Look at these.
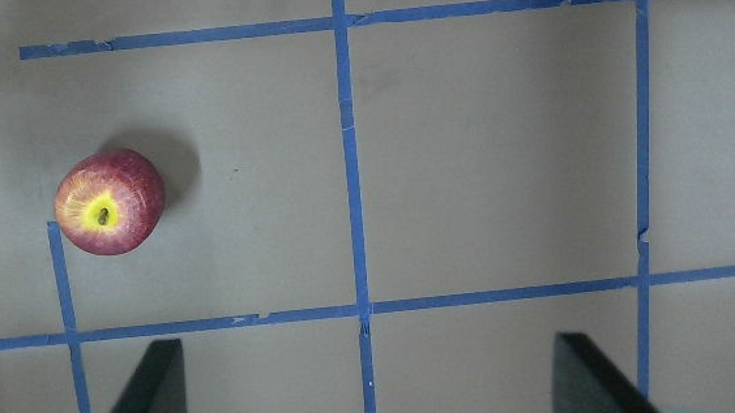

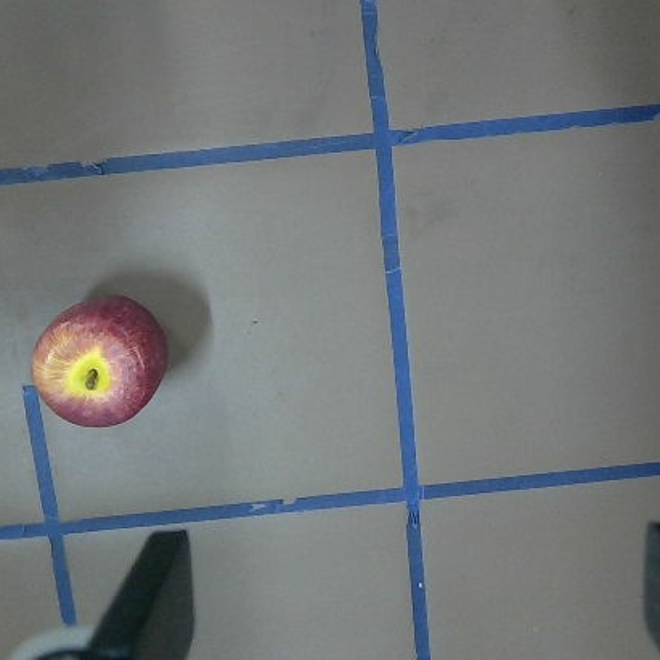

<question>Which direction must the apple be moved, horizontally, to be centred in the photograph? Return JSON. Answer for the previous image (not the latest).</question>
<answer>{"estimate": "right"}</answer>
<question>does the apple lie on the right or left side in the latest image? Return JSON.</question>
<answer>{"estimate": "left"}</answer>
